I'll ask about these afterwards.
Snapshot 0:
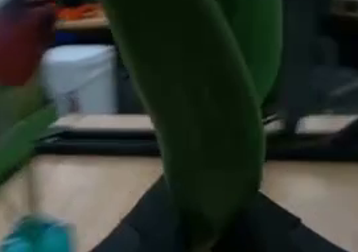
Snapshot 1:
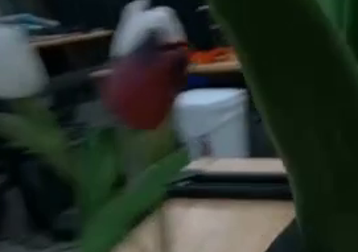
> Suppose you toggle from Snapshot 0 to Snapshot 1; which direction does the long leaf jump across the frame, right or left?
right
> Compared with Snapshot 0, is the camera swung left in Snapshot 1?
yes
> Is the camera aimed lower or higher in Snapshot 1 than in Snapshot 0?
higher
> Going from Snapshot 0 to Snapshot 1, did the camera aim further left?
yes
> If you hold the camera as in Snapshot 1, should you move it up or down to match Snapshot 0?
down
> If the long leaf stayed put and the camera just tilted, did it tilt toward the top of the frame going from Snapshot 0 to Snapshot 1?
yes
